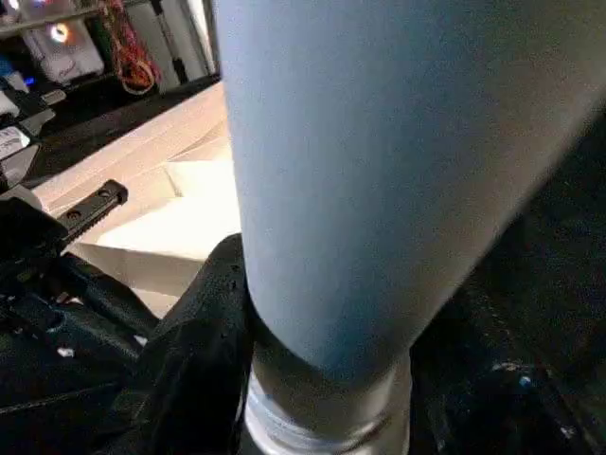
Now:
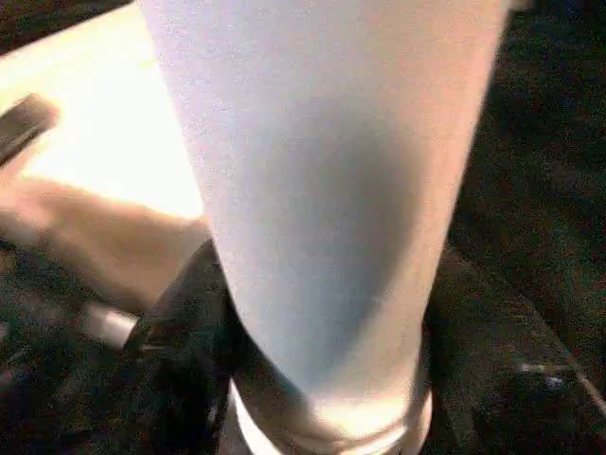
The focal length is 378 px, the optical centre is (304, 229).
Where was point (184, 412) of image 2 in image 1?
on the gripper
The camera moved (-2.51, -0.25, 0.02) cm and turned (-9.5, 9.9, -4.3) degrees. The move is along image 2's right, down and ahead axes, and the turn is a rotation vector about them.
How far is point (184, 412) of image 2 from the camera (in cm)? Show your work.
Match in image 1: it moves with the camera, so can't triangulate
Depth ≈ 6.5 cm
